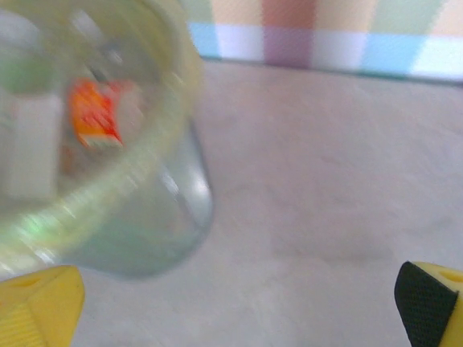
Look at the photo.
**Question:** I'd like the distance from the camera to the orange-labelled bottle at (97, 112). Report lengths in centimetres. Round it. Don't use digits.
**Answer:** twenty-six centimetres

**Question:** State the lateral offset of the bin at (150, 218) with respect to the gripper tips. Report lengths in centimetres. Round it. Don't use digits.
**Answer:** left by nine centimetres

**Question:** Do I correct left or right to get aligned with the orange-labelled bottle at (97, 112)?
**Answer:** left

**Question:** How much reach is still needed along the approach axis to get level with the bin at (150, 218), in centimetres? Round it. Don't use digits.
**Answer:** nineteen centimetres

